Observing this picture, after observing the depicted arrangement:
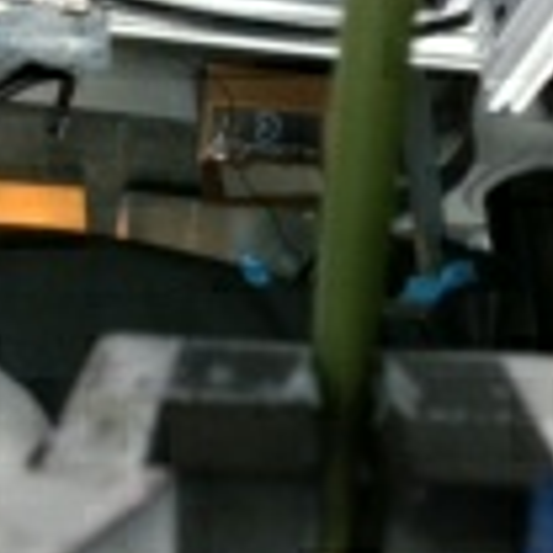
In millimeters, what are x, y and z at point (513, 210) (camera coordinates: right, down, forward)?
(501, -141, 1698)

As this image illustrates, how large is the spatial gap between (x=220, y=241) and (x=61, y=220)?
439mm

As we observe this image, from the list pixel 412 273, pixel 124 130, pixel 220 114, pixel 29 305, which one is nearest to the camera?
pixel 29 305

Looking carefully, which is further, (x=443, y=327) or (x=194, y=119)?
(x=194, y=119)

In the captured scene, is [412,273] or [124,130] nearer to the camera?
[412,273]

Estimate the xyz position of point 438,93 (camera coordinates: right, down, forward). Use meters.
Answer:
(0.347, -0.392, 1.727)

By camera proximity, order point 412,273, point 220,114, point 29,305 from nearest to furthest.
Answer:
point 29,305, point 412,273, point 220,114

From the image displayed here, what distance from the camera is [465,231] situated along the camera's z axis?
2.237 m

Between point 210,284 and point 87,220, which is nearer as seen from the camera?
point 210,284

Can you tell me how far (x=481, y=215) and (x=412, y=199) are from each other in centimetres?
63.3

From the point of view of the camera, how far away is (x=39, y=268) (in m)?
1.039

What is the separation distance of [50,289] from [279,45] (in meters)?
0.529

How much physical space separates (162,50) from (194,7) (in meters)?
1.215

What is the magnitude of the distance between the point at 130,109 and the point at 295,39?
1.258 m

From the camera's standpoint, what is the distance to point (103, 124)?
201.5cm

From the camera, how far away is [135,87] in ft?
5.572

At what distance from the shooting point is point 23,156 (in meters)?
2.084

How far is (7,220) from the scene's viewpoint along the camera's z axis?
222.9cm

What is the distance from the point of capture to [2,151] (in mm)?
2068

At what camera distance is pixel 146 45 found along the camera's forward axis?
64.75 inches

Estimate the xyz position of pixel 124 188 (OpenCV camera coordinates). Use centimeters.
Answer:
(-40.4, -23.4, 217.7)

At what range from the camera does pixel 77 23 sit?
546 millimetres

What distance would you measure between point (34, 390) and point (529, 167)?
3.669 feet
